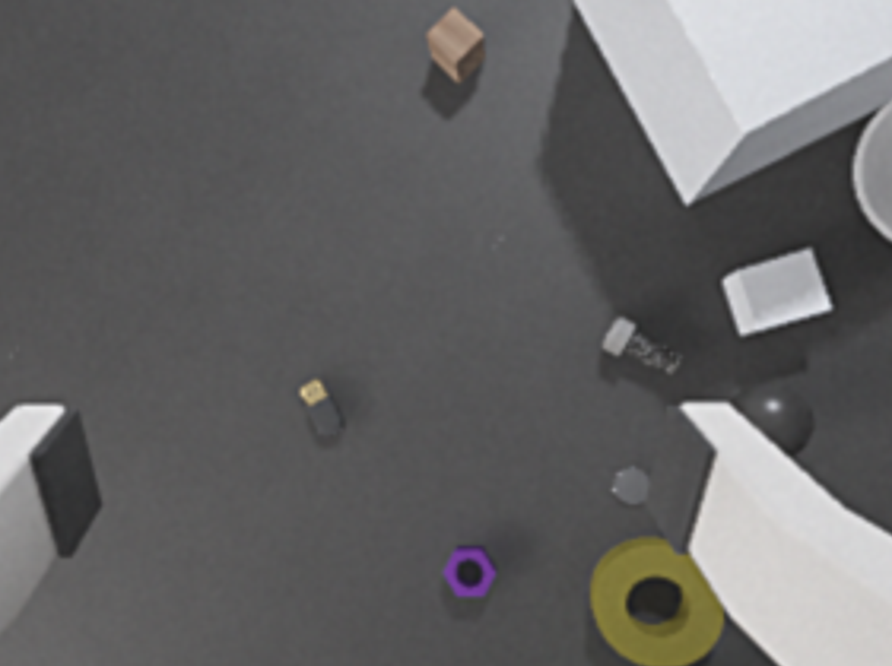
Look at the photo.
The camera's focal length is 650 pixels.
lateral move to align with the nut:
right by 5cm
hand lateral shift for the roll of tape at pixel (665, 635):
right by 15cm
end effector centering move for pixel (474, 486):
right by 6cm; down by 17cm
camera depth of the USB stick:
39cm
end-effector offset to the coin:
right by 14cm; down by 15cm; forward by 19cm
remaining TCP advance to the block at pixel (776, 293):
21cm
